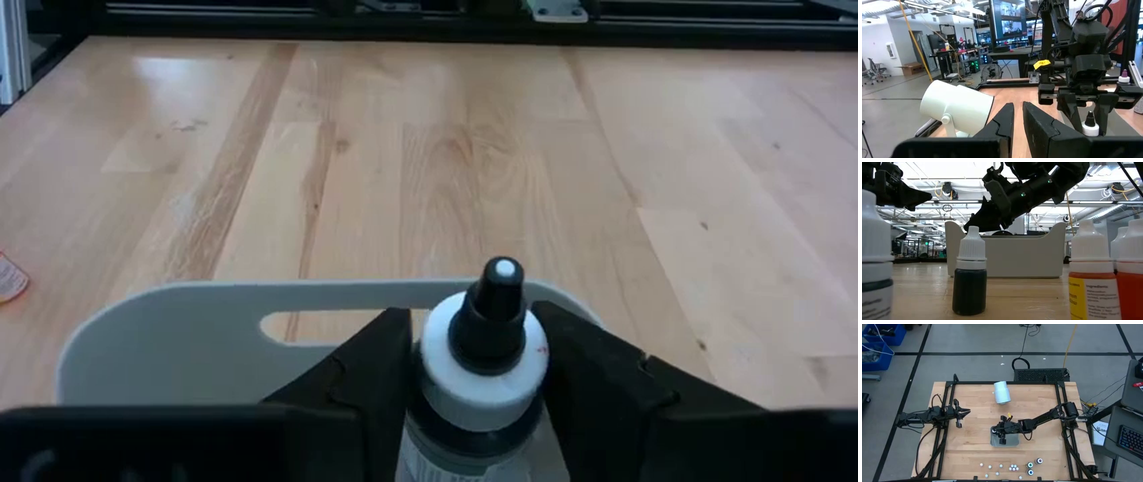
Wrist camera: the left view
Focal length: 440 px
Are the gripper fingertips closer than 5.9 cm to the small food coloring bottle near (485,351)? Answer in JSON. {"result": true}
